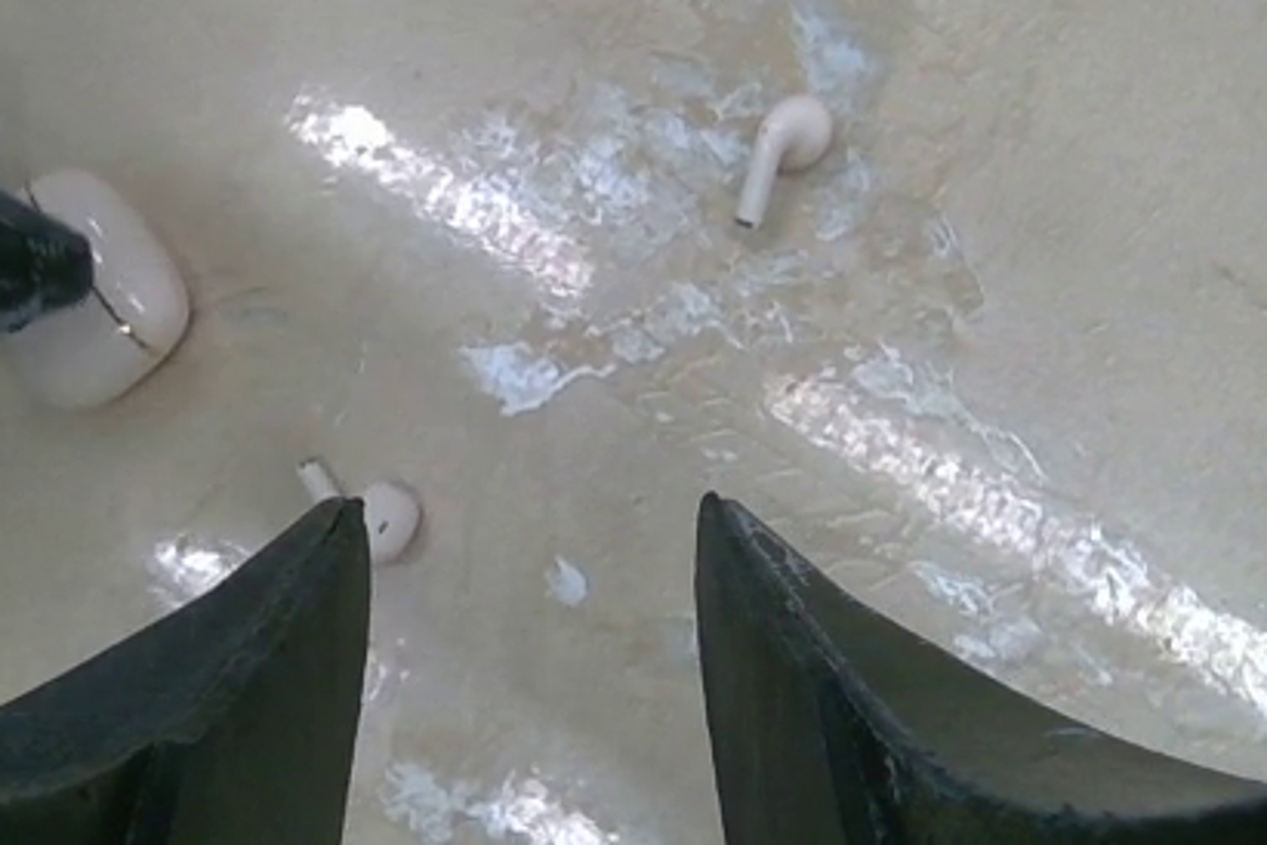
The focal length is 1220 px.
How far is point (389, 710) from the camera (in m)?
0.27
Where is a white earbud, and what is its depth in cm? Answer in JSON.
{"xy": [799, 131], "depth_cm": 25.8}
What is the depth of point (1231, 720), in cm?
23.7
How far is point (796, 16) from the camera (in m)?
0.28
